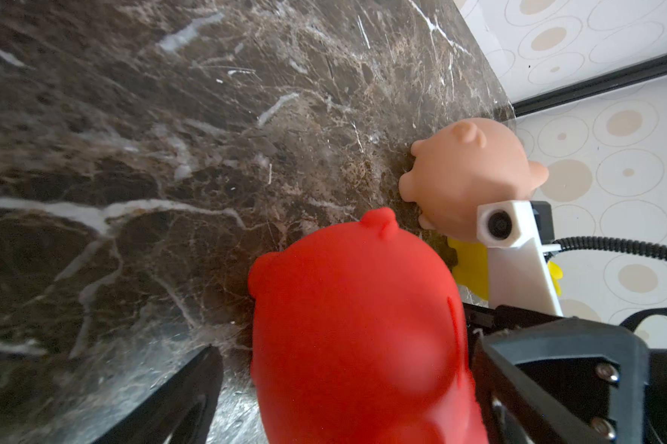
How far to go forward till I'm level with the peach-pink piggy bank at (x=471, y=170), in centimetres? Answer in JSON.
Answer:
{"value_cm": 15}
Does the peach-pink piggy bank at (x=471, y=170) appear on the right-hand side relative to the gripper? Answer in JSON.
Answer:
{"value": true}
